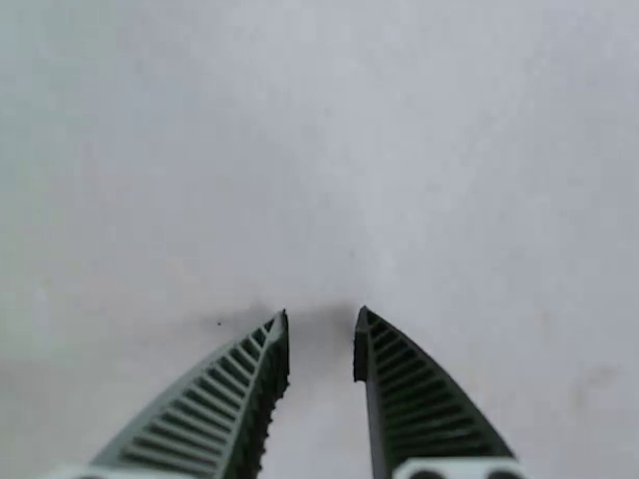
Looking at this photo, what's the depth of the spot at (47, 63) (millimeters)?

113 millimeters

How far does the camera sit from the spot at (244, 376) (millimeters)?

95 millimeters

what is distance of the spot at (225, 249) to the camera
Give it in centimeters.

12.0 centimeters

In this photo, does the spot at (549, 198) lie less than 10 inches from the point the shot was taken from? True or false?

true

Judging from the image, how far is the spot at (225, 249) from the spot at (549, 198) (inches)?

3.4 inches

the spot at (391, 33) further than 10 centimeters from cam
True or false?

true

